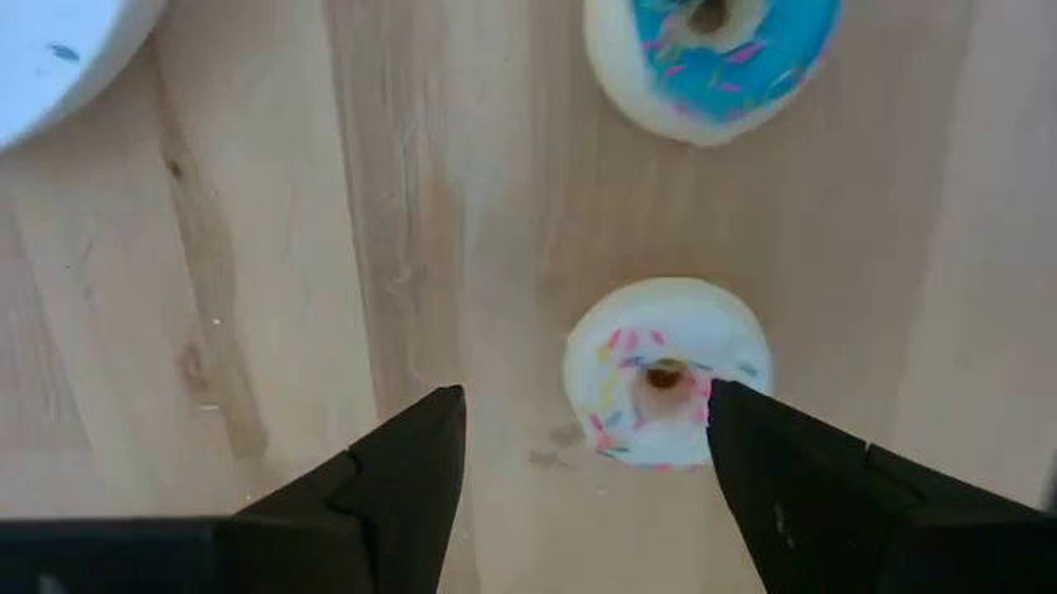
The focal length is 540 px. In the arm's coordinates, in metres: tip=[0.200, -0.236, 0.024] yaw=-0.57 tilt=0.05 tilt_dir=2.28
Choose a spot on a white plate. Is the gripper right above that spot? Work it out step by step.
White plate: pixel (56, 73)
Going straight down, the gripper lands at: (576, 319)
Error right in the image ≈ -0.125 m
Error up in the image ≈ 0.065 m
Image right, in the arm's axes = (cos(yaw), sin(yaw)) = (cos(-0.57), sin(-0.57)) = (0.842, -0.540)
Image up, in the arm's axes = (-sin(yaw), cos(yaw)) = (0.540, 0.842)
Move = error right × image right + error up × image up = -0.125 × (0.842, -0.540) + 0.065 × (0.540, 0.842) = (-0.070, 0.122) m
New position = tip + move = (0.200, -0.236) + (-0.070, 0.122) = (0.130, -0.114) m
Distance to move = √((-0.070)² + 0.122²) = 0.141 m
Lined up (within 0.02 m)? 0.141 ≥ 0.02, so no
